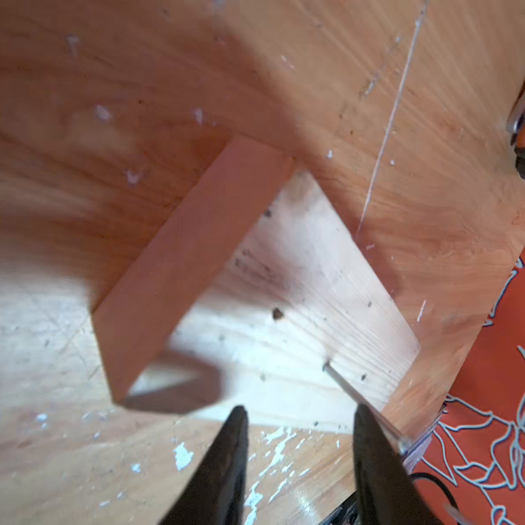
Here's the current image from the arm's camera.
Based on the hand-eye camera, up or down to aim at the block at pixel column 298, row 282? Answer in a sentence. In the camera picture, the jaws need to travel toward the block at pixel column 298, row 282 by going up.
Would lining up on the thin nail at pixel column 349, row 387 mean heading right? Yes.
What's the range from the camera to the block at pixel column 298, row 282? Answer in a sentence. The camera depth at the block at pixel column 298, row 282 is 103 millimeters.
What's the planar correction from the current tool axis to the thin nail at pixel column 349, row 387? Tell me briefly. Go 26 millimeters to the right and 43 millimeters down.
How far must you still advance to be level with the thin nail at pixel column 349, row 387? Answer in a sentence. Along the tool axis, the thin nail at pixel column 349, row 387 sits beyond the tool tip by 48 millimeters.
